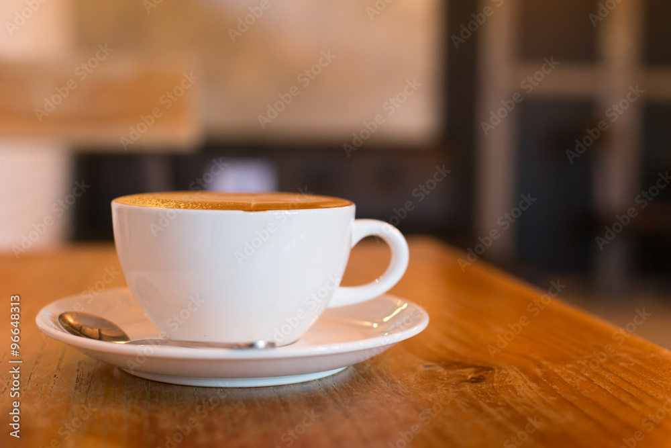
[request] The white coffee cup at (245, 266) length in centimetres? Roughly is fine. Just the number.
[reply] 11
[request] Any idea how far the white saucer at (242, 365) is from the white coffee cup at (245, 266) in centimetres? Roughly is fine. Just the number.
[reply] 4
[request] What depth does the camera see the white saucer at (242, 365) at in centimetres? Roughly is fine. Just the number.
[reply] 34
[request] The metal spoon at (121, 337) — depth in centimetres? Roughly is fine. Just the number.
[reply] 39
